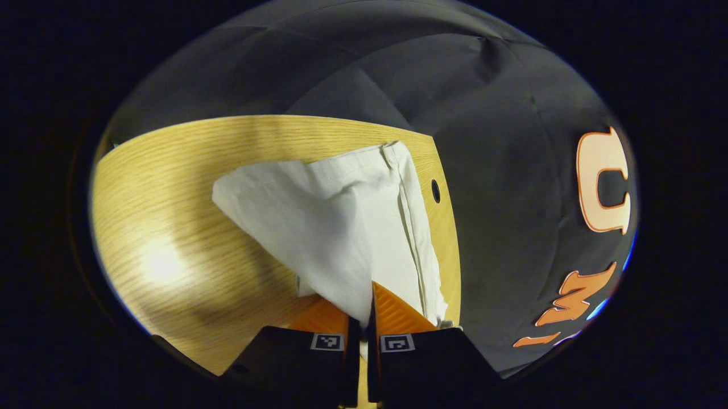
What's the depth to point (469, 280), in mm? 562 mm.
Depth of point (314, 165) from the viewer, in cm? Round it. 14 cm.
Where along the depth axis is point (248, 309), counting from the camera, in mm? 81 mm.
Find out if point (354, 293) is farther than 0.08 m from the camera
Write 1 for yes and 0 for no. 1
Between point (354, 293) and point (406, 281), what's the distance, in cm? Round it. 13 cm.
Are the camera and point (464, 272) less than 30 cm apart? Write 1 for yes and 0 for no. 0
